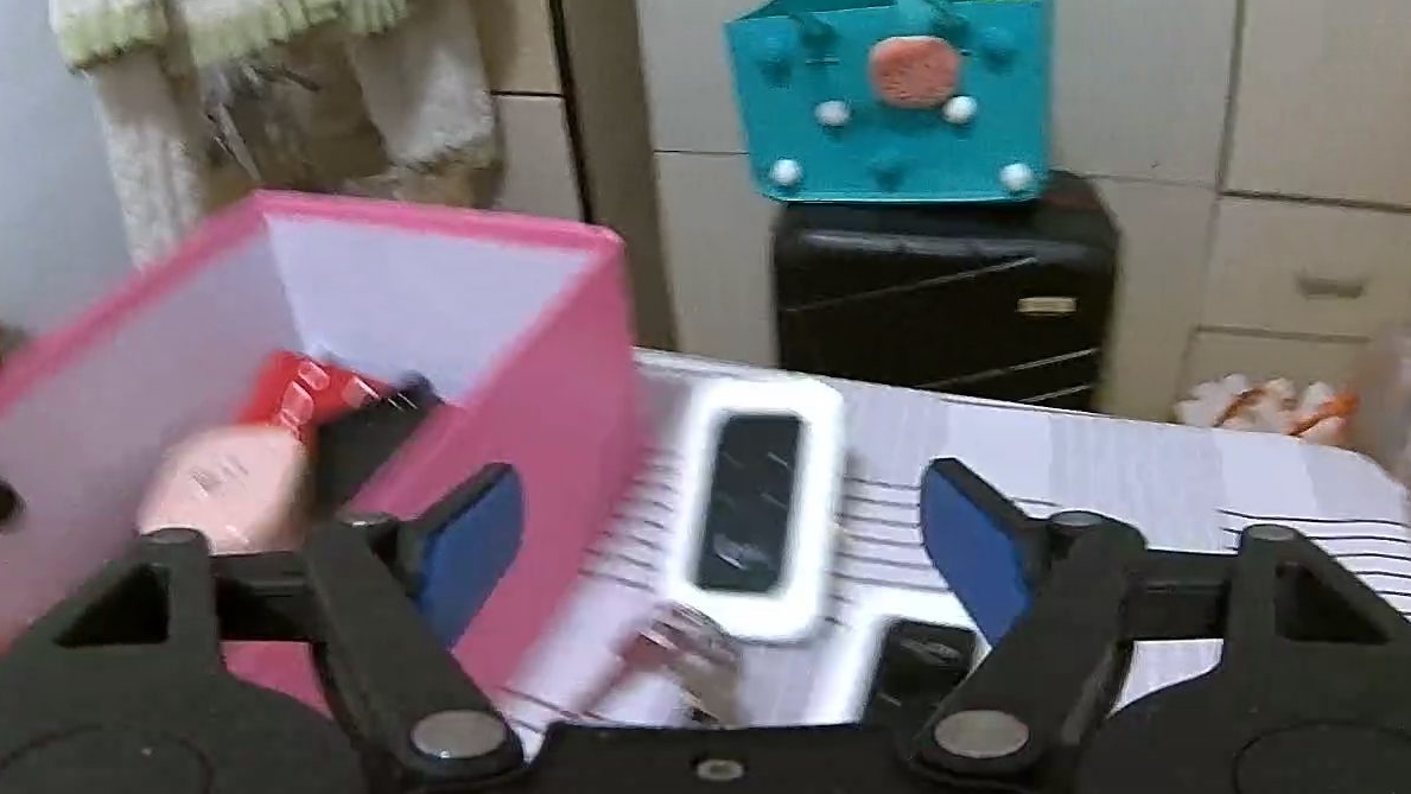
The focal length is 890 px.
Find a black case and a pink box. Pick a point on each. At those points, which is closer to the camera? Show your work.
Black case: at (964, 300), depth ~ 84.6 cm
Pink box: at (33, 419), depth ~ 27.9 cm
Depths: 27.9 < 84.6
Closer to the camera: pink box
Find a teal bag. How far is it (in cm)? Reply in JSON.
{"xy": [878, 81], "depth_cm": 79.0}
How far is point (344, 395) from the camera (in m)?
0.399
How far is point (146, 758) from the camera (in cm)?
4.6
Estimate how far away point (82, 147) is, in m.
1.274
